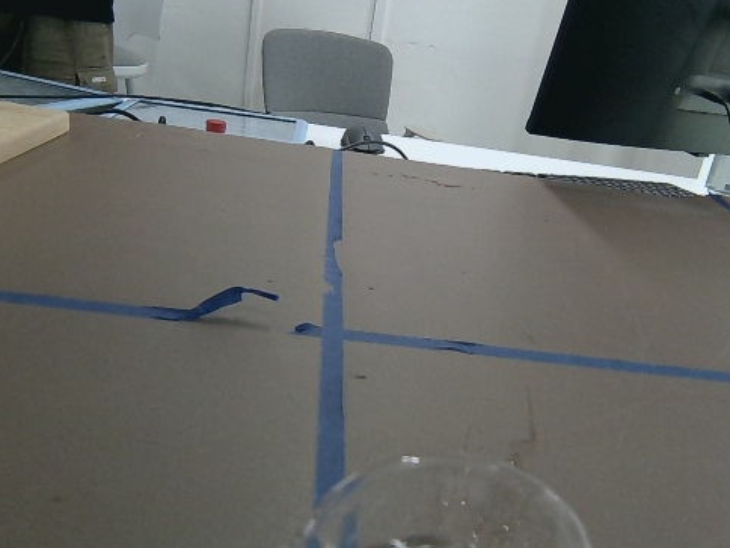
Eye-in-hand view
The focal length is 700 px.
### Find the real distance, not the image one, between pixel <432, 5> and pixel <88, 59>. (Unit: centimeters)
129.2 centimeters

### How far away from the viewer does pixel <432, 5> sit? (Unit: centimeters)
244.6 centimeters

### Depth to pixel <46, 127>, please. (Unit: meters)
0.547 meters

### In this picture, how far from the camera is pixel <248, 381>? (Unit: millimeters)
279 millimeters

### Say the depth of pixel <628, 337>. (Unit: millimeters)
374 millimeters

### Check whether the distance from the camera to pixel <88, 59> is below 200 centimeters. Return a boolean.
true

